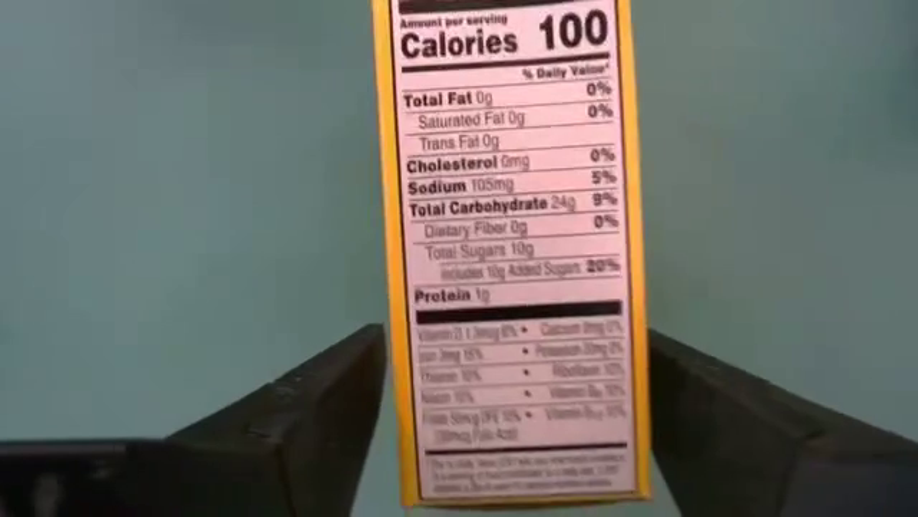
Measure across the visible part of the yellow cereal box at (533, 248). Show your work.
Actual size ~ 4.6 cm
Opposite edges: (387, 256), (641, 243)
Size in pixels = sqrt((641 - 387)**2 + (256 - 243)**2) = 254 px
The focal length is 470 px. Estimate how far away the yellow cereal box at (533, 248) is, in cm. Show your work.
Distance from the camera = focal length * actual size / size in pixels = 470 * 4.6 / 254 = 8.5 cm
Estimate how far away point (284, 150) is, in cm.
15.6
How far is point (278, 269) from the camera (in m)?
0.158
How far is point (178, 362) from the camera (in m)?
0.164
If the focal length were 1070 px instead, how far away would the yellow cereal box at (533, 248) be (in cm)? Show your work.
Distance from the camera = focal length * actual size / size in pixels = 1070 * 4.6 / 254 = 19.4 cm
